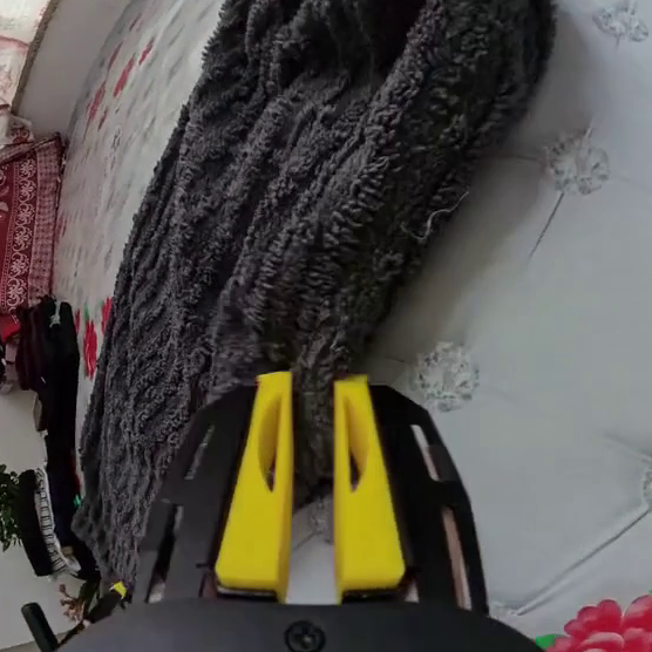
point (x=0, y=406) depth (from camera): 57.2 in.
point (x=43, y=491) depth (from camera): 33.8 in.
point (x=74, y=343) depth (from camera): 34.4 in.
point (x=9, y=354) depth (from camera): 47.7 in.
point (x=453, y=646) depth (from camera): 1.4 in.
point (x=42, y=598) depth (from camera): 45.0 in.
